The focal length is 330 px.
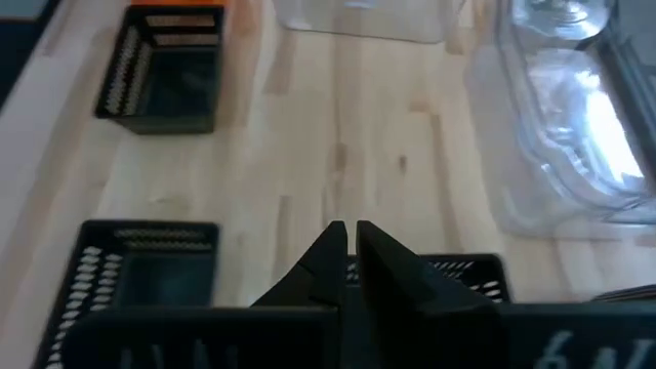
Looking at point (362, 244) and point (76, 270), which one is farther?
point (76, 270)

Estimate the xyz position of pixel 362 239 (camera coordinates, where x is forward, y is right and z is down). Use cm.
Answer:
(9.3, 1.0, 1.6)

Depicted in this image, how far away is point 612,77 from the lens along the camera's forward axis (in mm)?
406

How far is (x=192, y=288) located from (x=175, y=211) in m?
0.079

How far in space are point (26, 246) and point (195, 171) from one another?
0.546ft

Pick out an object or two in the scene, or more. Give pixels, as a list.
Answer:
- mid-table black basket (451, 271)

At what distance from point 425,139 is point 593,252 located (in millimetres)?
196

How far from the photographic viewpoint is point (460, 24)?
0.453m

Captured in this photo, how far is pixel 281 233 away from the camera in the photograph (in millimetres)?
323

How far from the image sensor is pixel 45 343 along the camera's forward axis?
234 mm

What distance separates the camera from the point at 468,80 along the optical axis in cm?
41.1

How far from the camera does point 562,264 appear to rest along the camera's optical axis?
0.315 meters

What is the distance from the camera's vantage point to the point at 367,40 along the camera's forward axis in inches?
17.20

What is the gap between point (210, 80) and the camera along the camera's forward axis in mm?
402

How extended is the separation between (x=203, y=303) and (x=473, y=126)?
0.337 metres

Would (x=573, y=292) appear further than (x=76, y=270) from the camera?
Yes

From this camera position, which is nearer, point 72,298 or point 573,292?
point 72,298

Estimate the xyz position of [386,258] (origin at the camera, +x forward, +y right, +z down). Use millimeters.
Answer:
(77, 14, 17)
